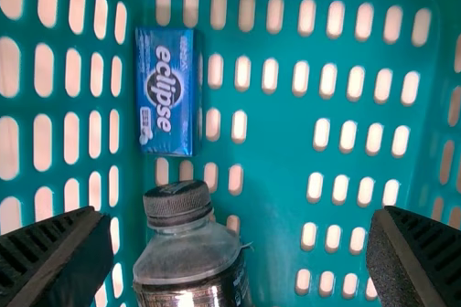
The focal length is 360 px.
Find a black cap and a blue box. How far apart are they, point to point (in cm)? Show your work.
Black cap: pixel (176, 204), depth ≈ 20.3 cm
Blue box: pixel (167, 53), depth ≈ 21.1 cm
Offset in the image plane ≈ 9.0 cm
Depth offset = 21.1 − 20.3 = 0.8 cm
Total distance = √(offset in the image plane² + depth offset²) = √(9.0² + 0.8²) = 9.0 cm
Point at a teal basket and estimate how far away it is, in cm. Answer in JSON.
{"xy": [365, 90], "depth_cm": 23.4}
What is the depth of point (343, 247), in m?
0.263
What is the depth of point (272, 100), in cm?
23.8
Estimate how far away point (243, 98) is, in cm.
23.8
